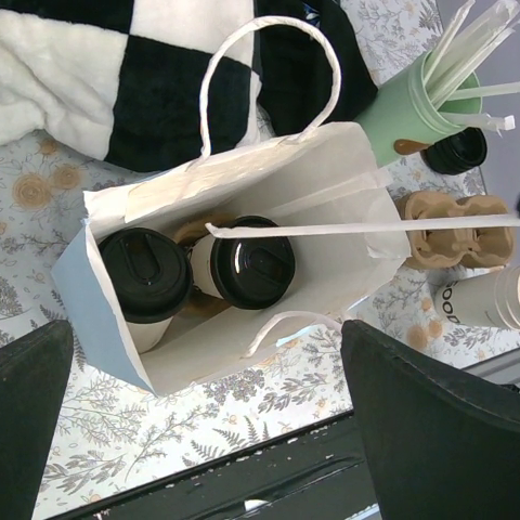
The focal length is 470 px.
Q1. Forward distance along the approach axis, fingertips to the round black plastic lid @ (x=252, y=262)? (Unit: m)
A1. Looks like 0.198 m.

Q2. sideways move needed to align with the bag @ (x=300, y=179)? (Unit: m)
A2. Should be 0.075 m right.

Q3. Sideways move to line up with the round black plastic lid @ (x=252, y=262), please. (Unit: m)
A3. Roughly 0.036 m right.

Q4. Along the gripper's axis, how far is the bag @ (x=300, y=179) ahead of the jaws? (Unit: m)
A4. About 0.236 m along the axis.

